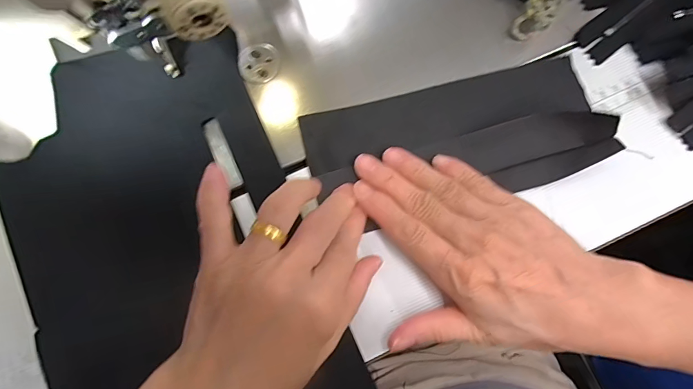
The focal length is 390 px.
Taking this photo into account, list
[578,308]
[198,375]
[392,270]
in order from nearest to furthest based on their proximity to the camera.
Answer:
[198,375], [578,308], [392,270]

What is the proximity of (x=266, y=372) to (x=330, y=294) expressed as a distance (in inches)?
1.65

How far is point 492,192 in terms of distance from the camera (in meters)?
0.227

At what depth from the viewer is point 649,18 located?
0.260 meters

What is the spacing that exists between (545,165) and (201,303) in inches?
8.64

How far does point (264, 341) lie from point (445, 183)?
0.131 m

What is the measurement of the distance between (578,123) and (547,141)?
2.0cm

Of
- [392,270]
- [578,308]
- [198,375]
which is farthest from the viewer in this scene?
[392,270]

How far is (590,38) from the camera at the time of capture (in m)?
0.263

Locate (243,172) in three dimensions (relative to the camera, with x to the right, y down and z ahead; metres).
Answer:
(-0.063, -0.014, 0.242)

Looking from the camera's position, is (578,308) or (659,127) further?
(659,127)

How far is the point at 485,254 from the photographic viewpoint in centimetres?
20.6

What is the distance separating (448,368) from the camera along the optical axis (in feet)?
1.177

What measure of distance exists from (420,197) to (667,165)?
0.166 metres

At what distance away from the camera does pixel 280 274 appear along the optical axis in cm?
17.3

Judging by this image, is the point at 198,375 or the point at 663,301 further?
the point at 663,301

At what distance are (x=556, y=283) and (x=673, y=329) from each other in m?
0.059

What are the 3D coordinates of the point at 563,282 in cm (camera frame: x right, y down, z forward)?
(11.1, 4.5, 20.2)

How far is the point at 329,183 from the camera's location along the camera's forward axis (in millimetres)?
240

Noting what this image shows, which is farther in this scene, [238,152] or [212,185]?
[238,152]

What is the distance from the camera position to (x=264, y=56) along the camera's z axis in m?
0.257

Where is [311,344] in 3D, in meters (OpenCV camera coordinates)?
(-0.015, 0.064, 0.169)

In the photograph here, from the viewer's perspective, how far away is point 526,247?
20.7 centimetres
